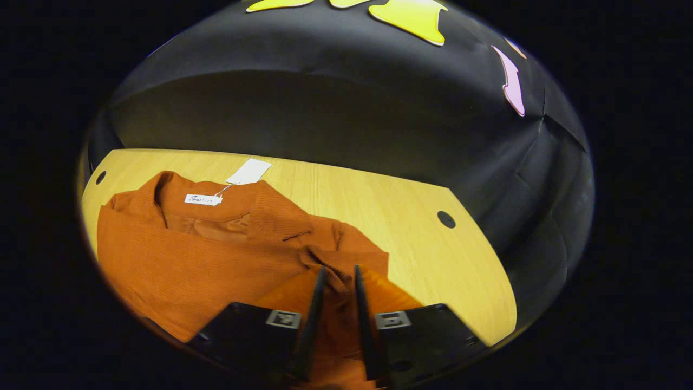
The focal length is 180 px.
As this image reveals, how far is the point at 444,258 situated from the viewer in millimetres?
231

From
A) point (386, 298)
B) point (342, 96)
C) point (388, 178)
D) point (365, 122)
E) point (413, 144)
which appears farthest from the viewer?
point (388, 178)

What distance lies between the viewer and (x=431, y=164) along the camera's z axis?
0.363 meters

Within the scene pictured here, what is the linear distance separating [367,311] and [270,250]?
126 millimetres

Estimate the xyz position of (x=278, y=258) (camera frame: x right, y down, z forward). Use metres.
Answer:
(-0.069, 0.069, 0.158)

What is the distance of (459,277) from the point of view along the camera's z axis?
205 millimetres

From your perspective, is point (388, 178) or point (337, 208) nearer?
point (337, 208)

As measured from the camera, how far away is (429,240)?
10.32 inches

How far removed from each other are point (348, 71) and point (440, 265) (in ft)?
1.149

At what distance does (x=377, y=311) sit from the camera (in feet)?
0.242

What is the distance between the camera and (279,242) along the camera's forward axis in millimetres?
176

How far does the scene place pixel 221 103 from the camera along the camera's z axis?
0.179 meters

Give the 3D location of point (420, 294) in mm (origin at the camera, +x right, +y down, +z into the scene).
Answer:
(93, 135, 169)

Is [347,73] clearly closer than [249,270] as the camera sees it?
No

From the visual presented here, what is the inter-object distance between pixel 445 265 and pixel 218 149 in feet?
1.505

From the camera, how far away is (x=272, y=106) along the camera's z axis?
21.2 cm

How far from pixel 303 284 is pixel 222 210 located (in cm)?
15.7

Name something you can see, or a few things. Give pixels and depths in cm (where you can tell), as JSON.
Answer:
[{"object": "wooden tabletop", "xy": [379, 205], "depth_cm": 29.8}, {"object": "small label", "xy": [202, 200], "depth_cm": 17.8}, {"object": "orange garment", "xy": [178, 260]}]
